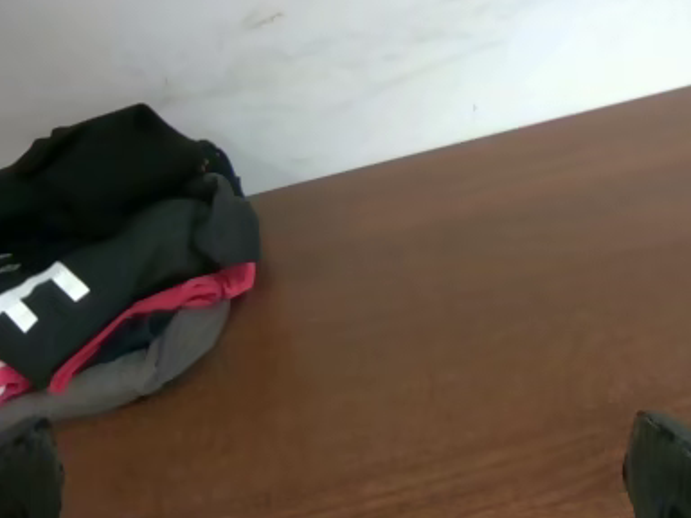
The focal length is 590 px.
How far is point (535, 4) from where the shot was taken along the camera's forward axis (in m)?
0.549

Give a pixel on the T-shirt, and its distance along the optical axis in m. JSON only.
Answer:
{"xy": [87, 175], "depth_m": 0.388}

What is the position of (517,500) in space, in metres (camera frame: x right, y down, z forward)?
(0.078, 0.109, 0.267)

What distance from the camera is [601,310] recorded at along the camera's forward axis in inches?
13.99

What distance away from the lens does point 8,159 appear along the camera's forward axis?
598mm

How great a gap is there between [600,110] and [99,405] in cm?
53.6

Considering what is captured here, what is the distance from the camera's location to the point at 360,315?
410 mm

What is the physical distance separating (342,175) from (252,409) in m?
0.321

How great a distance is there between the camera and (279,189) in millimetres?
627

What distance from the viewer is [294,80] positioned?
57.3 centimetres

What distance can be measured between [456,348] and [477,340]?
14mm

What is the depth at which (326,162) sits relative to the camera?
62.0cm

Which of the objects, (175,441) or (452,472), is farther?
(175,441)

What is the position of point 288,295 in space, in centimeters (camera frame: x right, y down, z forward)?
(-4.4, 2.8, 45.2)

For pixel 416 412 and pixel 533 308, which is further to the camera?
pixel 533 308

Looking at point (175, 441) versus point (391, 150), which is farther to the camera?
point (391, 150)

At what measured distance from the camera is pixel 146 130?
46.4cm

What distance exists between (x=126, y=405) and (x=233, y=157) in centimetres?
30.3

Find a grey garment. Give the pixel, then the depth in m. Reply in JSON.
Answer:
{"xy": [108, 387], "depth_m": 0.369}
